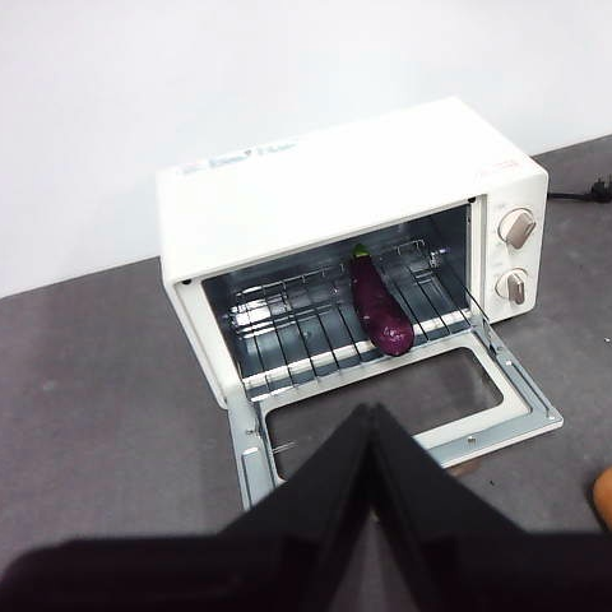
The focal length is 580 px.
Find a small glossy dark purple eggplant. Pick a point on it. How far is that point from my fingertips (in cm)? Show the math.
Where the fingertips would meet: at (374, 446), depth ≈ 12.3 cm
Small glossy dark purple eggplant: at (381, 307), depth ≈ 55.5 cm
Forward = object depth − fingertip depth = 55.5 − 12.3 = 43.2 cm
Right of the fingertips ≈ 1.1 cm
Down from the fingertips ≈ -2.9 cm
Straight-line distance = √(forward² + right² + down²) = √(43.2² + 1.1² + (-2.9)²) = 43.3 cm
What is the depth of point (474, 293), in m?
0.62
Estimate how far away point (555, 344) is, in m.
0.65
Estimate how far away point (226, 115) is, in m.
0.79
